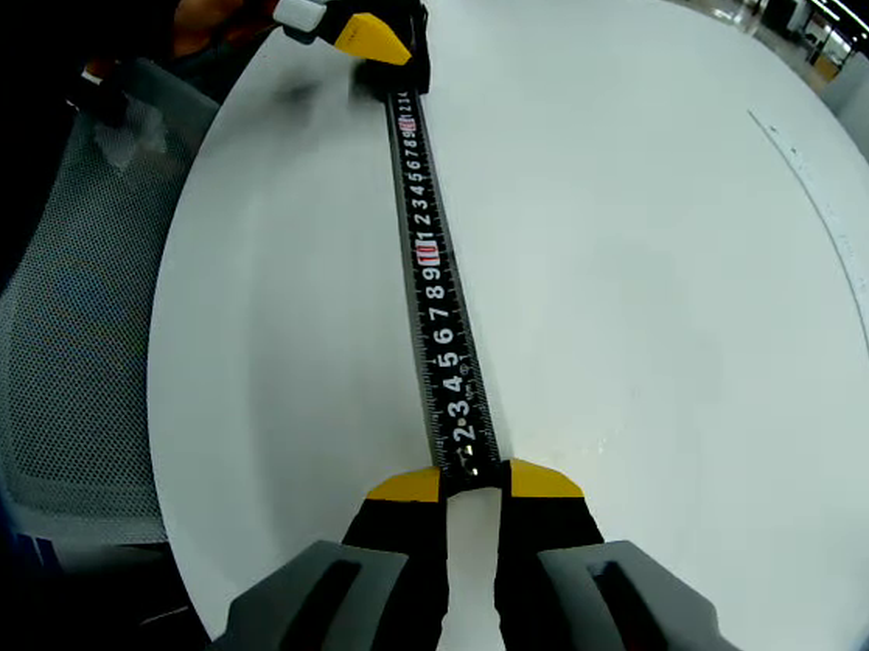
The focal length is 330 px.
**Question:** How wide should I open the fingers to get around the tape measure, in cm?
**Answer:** ~2.1 cm.

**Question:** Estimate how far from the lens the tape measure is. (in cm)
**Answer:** ~11.0 cm.

